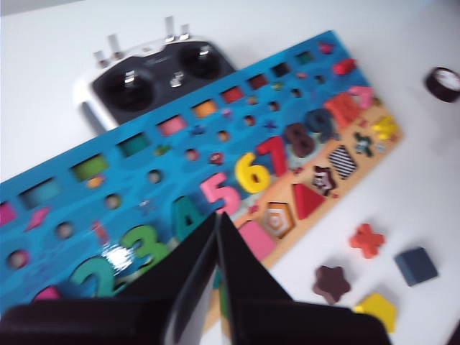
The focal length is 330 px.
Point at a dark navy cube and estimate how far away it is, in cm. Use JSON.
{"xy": [414, 262], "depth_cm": 33.9}
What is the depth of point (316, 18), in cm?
57.0
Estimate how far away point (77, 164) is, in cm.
25.4
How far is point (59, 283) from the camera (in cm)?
22.5
